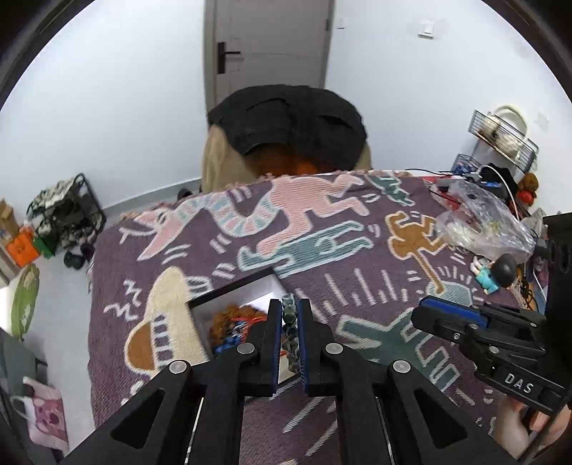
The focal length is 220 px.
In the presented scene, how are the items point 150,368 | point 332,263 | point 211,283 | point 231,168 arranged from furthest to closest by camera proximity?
point 231,168 > point 332,263 > point 211,283 > point 150,368

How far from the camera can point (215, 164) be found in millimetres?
533

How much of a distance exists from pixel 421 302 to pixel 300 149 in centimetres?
57.0

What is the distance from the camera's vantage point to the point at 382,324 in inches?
10.34

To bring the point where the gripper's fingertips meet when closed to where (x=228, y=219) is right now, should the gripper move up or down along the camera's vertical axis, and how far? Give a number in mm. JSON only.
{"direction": "up", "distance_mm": 86}

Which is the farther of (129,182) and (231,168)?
(129,182)

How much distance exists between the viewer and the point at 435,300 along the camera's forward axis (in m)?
0.140

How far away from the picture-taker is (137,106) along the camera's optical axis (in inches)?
36.97

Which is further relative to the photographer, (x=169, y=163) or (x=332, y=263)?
(x=169, y=163)

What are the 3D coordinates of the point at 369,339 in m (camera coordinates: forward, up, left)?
(0.249, -0.115, -0.104)

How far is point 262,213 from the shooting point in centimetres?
38.3

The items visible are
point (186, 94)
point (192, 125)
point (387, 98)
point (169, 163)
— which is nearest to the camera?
point (387, 98)

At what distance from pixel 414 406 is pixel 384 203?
449mm

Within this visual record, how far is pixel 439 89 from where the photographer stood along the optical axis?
60.4 cm

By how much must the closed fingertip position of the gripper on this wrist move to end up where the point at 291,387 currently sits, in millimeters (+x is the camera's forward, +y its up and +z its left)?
(78, -118, -4)

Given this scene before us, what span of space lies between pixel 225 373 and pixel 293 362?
0.201 ft

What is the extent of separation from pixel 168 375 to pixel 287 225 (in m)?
0.323

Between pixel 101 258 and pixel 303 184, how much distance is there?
1.322 feet

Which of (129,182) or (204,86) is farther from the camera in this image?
(129,182)

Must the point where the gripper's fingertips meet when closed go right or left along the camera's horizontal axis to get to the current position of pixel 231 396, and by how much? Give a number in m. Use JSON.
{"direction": "left", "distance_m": 0.017}

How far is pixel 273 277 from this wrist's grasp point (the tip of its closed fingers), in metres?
0.121

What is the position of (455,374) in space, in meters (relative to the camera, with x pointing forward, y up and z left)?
(0.206, -0.179, -0.239)

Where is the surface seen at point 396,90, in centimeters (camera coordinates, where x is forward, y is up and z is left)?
(82.6, 83.0, -57.0)

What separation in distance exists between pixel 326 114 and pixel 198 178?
1320 millimetres

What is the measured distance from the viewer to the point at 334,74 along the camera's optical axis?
119.1 cm

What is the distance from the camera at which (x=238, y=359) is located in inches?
2.90

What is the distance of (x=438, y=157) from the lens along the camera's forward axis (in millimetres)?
780
